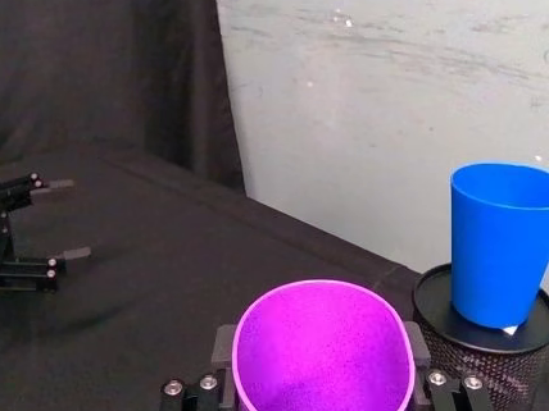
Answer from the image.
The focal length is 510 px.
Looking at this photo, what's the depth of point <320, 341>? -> about 17.2 cm
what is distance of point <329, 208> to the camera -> about 97.2 cm
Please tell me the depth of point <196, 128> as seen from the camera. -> about 99.6 cm
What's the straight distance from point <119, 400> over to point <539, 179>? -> about 32.0 cm
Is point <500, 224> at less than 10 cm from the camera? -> no
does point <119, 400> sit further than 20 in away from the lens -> no
